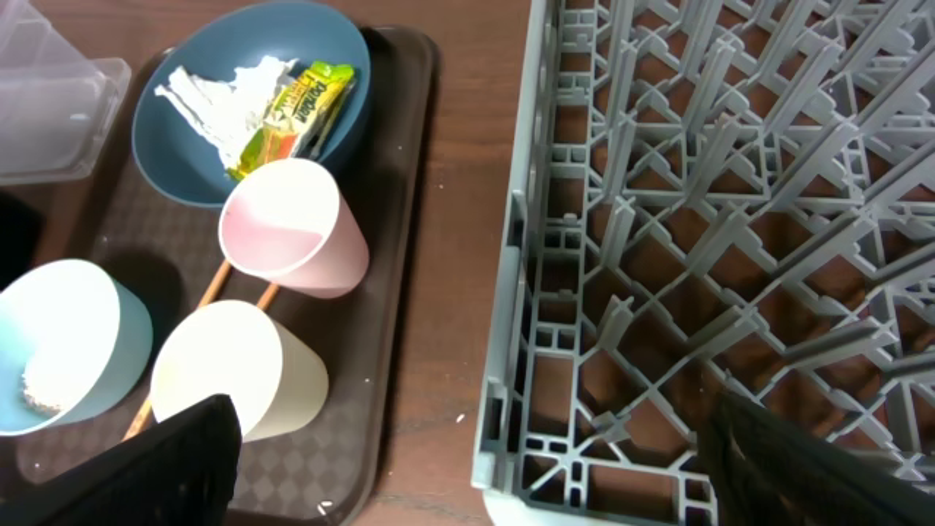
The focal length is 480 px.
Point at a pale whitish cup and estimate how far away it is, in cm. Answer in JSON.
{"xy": [231, 355], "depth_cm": 25.2}
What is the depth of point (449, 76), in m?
0.406
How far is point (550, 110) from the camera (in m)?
0.329
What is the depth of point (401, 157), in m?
0.382
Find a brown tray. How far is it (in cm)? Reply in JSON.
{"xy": [119, 225], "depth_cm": 40.5}
